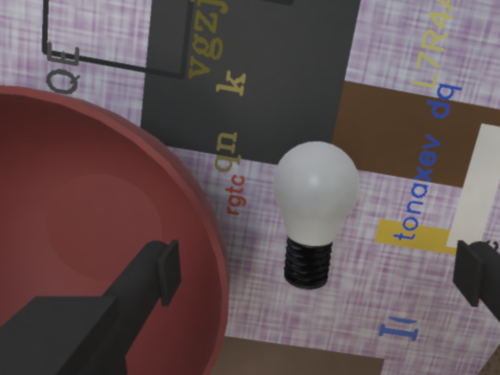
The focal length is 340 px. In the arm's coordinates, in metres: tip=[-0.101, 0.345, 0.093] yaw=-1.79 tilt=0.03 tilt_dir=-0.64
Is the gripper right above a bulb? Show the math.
Bulb: pixel (314, 208)
Where the gripper would land: (310, 221)
Offset right in the image ≈ 0.001 m
Offset up in the image ≈ 0.008 m
Image right, in the arm's axes = (cos(yaw), sin(yaw)) = (cos(-1.79), sin(-1.79)) = (-0.217, -0.976)
Image up, in the arm's axes = (-sin(yaw), cos(yaw)) = (0.976, -0.217)
Move = offset right × image right + offset up × image up = 0.001 × (-0.217, -0.976) + 0.008 × (0.976, -0.217) = (0.008, -0.003) m
Target = tip + move = (-0.101, 0.345) + (0.008, -0.003) = (-0.093, 0.342) m
Distance to move = √(0.008² + (-0.003)²) = 0.009 m
Lined up (within 0.02 m)? 0.009 < 0.02, so yes
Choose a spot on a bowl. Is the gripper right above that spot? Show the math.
Bowl: pixel (38, 227)
Where the gripper would land: (310, 221)
Offset right in the image ≈ -0.160 m
Offset up in the image ≈ -0.018 m
Image right, in the arm's axes = (cos(yaw), sin(yaw)) = (cos(-1.79), sin(-1.79)) = (-0.217, -0.976)
Image up, in the arm's axes = (-sin(yaw), cos(yaw)) = (0.976, -0.217)
Move = offset right × image right + offset up × image up = -0.160 × (-0.217, -0.976) + (-0.018) × (0.976, -0.217) = (0.017, 0.160) m
Target = tip + move = (-0.101, 0.345) + (0.017, 0.160) = (-0.084, 0.505) m
Distance to move = √(0.017² + 0.160²) = 0.161 m
Lined up (within 0.02 m)? 0.161 ≥ 0.02, so no
